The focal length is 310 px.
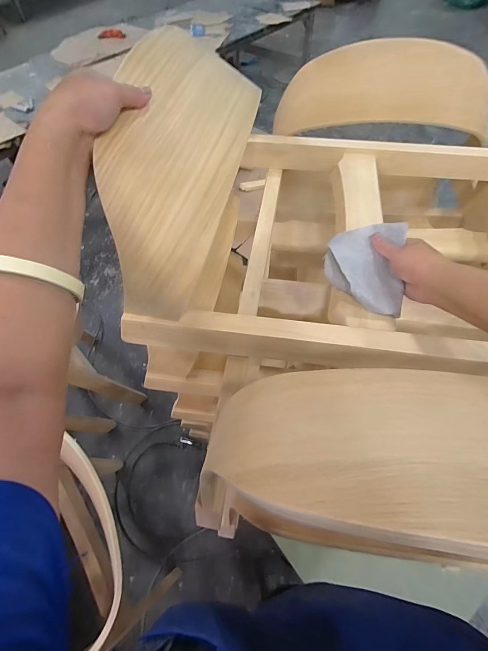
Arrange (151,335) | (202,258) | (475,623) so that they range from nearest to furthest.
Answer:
(202,258) < (151,335) < (475,623)

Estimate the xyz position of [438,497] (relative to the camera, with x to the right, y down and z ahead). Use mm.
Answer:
(112, 99, 184)

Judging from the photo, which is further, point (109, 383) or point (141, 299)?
point (109, 383)

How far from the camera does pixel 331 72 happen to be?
2.068ft

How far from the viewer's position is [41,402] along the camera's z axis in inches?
9.54

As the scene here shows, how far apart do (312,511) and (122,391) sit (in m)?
1.359

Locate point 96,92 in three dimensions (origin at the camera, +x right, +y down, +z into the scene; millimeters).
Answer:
(-132, -208, 272)

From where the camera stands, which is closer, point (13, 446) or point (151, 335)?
point (13, 446)

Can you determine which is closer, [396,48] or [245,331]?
[245,331]

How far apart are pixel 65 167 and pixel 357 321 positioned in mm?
371

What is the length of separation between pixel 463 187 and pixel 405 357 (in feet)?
2.017

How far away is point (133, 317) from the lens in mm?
416

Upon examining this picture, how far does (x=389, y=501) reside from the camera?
0.186 metres

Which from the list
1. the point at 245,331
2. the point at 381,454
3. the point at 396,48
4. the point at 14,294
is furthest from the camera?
the point at 396,48

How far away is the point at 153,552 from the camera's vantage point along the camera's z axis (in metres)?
1.283

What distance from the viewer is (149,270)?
1.154 ft

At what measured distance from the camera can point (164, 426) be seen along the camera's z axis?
1476 mm

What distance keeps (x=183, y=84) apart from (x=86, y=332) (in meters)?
1.524

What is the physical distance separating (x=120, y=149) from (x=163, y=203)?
0.064m

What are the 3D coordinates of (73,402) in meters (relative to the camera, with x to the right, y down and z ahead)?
(-0.816, 0.367, 1.492)

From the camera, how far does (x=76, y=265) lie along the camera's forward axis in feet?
0.982

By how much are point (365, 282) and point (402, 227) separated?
0.093m

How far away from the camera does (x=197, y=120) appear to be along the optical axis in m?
0.366
